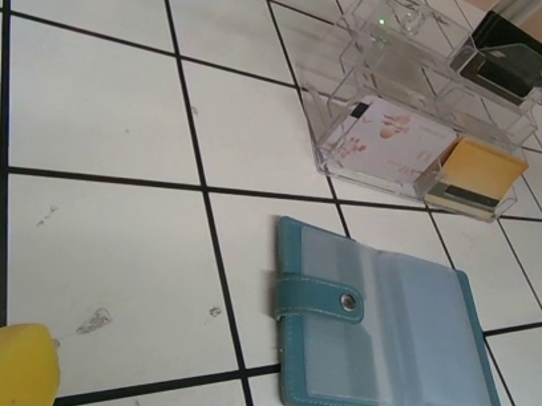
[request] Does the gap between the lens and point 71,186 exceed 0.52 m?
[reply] No
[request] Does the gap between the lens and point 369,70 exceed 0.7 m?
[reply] No
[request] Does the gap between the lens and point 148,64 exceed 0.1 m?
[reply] Yes
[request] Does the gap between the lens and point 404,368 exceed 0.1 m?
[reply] Yes
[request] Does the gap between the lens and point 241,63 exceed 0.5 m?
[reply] No
